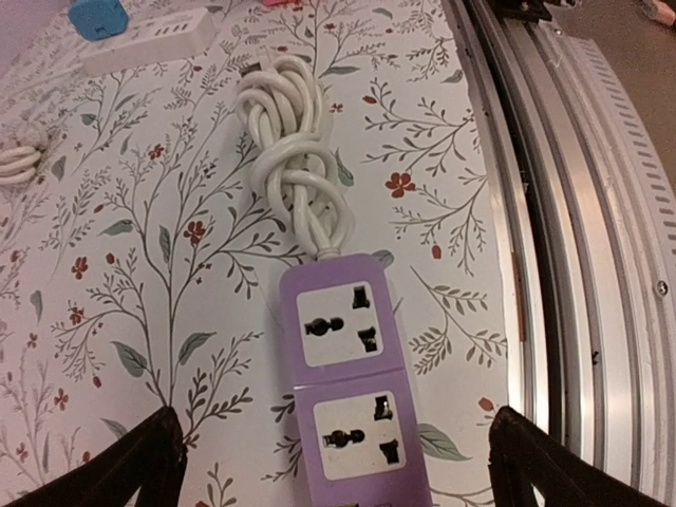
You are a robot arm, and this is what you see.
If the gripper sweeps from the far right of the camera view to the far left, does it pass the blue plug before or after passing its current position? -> after
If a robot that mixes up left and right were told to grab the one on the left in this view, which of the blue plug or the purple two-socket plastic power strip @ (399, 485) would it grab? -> the purple two-socket plastic power strip
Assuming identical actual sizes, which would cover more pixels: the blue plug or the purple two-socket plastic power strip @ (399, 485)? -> the purple two-socket plastic power strip
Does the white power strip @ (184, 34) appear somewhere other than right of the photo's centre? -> yes
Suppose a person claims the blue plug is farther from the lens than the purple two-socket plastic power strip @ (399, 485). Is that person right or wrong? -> right
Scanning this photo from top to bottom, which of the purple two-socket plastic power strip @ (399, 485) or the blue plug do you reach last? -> the purple two-socket plastic power strip
